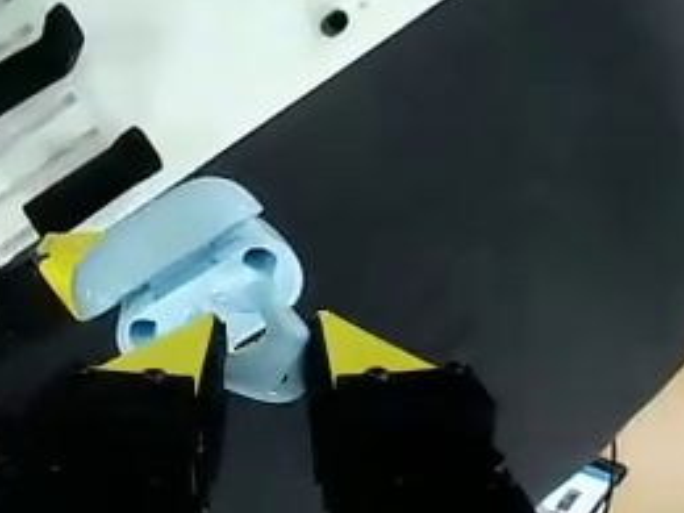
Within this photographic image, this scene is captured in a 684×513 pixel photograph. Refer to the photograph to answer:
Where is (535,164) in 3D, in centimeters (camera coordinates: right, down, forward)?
(11.0, -4.8, 30.1)

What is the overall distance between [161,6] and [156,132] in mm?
59

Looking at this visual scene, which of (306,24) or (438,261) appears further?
(438,261)

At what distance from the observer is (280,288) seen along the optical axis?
11.8 cm

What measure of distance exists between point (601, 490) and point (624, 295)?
2.674ft

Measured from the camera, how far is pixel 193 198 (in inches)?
4.58

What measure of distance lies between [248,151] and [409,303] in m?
0.117

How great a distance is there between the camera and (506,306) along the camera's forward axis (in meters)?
0.315

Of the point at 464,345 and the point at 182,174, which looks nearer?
the point at 182,174

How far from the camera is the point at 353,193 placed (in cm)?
27.5

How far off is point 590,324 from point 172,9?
31.0 centimetres

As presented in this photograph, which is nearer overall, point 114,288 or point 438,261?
point 114,288

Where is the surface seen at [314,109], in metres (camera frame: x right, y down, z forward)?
(-0.013, -0.070, 0.259)

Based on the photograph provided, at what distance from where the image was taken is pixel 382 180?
0.909 feet

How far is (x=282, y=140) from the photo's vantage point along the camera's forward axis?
25.8cm

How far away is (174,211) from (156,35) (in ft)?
0.492

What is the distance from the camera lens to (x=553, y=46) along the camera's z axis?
28.9 centimetres

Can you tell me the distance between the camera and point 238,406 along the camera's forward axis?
0.286 m

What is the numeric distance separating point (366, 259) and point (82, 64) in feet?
0.549

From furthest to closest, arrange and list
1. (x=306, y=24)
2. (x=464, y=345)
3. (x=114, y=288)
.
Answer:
(x=464, y=345)
(x=306, y=24)
(x=114, y=288)

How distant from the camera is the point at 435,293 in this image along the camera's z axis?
0.985 ft

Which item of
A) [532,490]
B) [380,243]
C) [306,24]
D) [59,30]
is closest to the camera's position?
[59,30]

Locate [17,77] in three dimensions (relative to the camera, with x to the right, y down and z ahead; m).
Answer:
(-0.136, -0.069, 0.196)
